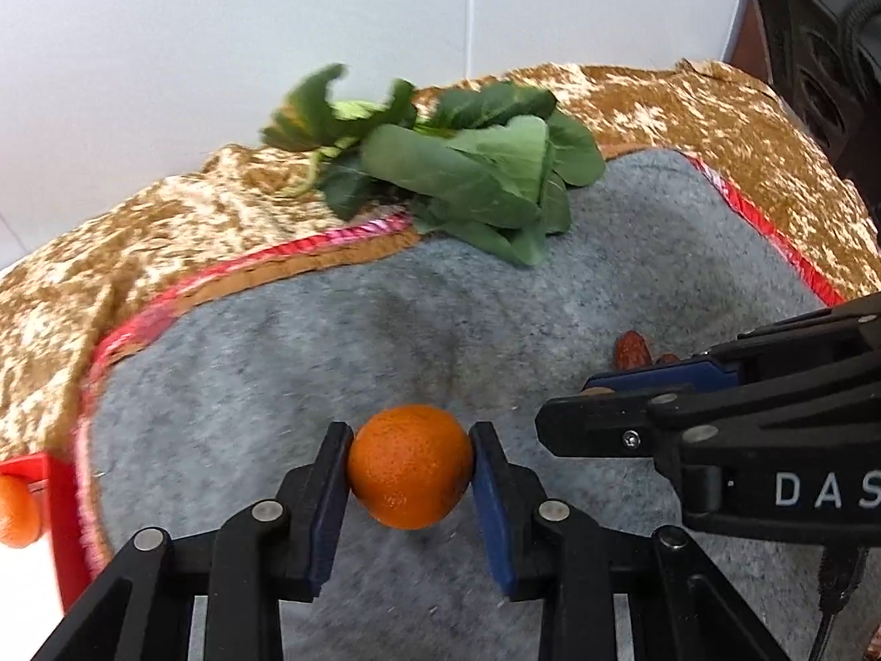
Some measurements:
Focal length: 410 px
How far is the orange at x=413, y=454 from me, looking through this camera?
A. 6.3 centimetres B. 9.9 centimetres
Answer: B
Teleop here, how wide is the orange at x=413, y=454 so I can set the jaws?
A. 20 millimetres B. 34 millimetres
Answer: B
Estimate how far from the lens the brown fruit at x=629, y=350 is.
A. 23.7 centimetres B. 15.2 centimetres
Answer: B
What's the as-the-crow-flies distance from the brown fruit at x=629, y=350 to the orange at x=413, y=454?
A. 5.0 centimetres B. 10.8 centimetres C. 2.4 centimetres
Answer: B
